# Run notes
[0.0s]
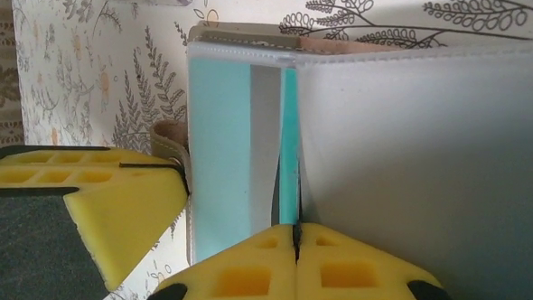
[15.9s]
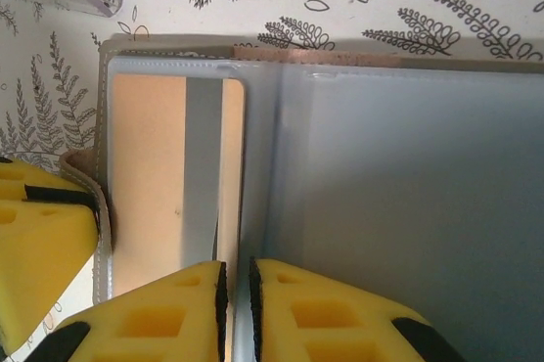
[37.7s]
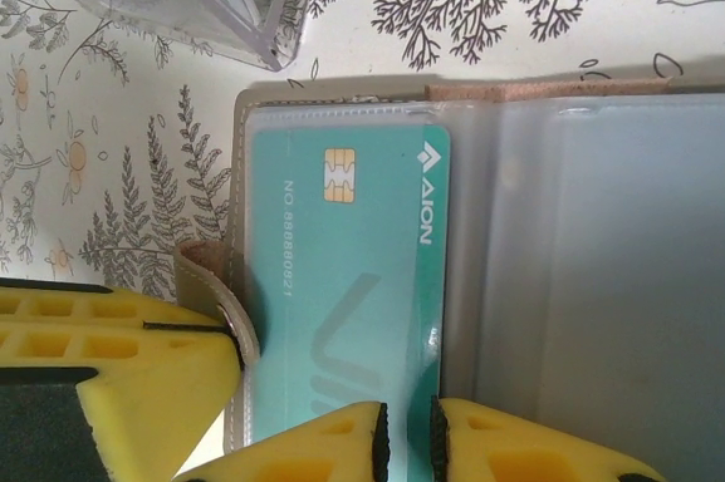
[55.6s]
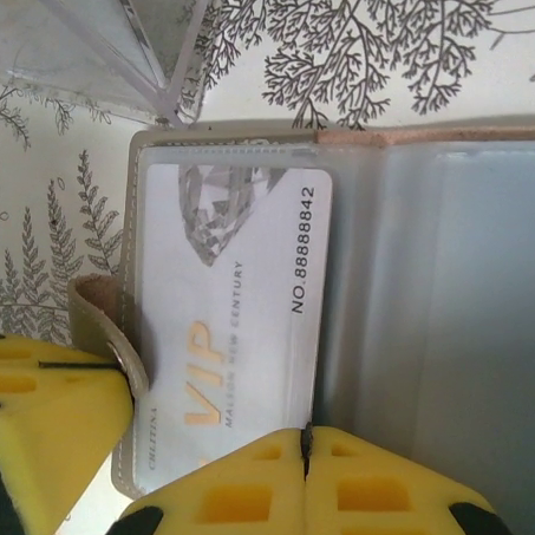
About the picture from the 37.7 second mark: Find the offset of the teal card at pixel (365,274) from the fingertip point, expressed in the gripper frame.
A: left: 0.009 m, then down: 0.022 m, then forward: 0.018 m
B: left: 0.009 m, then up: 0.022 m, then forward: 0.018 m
B
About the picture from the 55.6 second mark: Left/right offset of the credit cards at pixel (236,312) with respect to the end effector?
left: 0.015 m
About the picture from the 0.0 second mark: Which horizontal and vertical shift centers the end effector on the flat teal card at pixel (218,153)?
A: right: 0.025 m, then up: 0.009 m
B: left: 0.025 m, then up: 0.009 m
B
